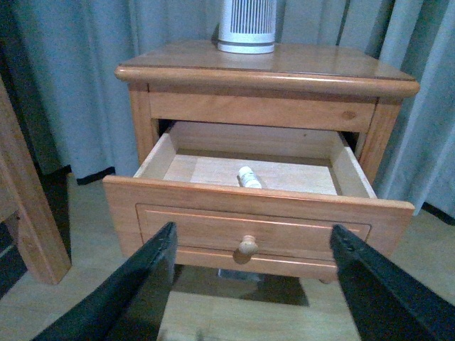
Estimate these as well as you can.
The distance separating the drawer near 289,223 from the fingertips is 0.265 metres.
